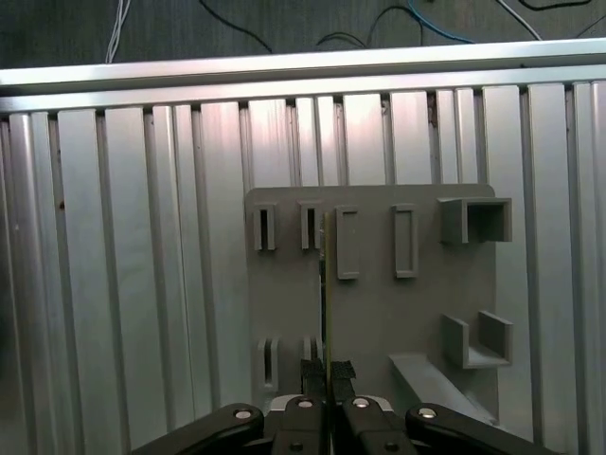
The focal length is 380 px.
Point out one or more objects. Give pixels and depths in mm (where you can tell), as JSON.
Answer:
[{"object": "stick", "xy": [325, 284]}, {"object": "plate", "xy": [379, 314], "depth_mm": 311}]

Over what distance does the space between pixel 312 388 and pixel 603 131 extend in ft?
1.138

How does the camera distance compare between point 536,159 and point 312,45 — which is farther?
point 312,45

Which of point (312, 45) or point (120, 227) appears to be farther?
point (312, 45)

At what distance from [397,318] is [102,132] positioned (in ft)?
0.962

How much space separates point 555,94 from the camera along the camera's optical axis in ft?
1.039

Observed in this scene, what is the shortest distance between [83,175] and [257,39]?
0.982 m

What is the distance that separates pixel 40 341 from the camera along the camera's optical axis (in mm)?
313

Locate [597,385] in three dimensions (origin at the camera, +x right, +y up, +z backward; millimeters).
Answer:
(258, -133, -323)

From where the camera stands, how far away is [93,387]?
1.034 feet

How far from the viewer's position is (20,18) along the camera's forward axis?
113.6 centimetres

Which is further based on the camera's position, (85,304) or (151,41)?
(151,41)

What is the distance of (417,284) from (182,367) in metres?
0.209

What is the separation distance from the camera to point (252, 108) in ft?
1.026

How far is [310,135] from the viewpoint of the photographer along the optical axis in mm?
315

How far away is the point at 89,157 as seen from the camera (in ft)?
1.021

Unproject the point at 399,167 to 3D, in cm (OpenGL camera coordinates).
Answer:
(8.2, 5.5, -31.6)

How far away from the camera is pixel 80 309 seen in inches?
12.32
